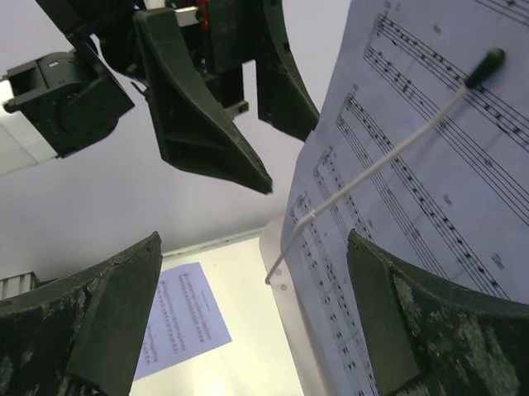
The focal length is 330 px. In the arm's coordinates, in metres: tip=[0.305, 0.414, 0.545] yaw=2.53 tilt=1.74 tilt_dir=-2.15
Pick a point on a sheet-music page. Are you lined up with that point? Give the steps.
Sheet-music page: at (445, 208)
Going straight down, the gripper lands: below the image
Offset right in the image: about 0.068 m
Offset up in the image: about -0.011 m, after correcting for the viewing angle (in raw pixels, the point is above the landing spot)
Image right, in the arm's axes = (cos(yaw), sin(yaw)) = (cos(2.53), sin(2.53)) = (-0.819, 0.574)
Image up, in the arm's axes = (-sin(yaw), cos(yaw)) = (-0.574, -0.819)
Move = offset right * image right + offset up * image up = 0.068 * (-0.819, 0.574) + (-0.011) * (-0.574, -0.819) = (-0.049, 0.048) m
Target = tip + move = (0.305, 0.414) + (-0.049, 0.048) = (0.256, 0.462) m
Length of the move = sqrt((-0.049)^2 + 0.048^2) = 0.069 m
Lined up (within 0.02 m)? 0.069 >= 0.02, so no
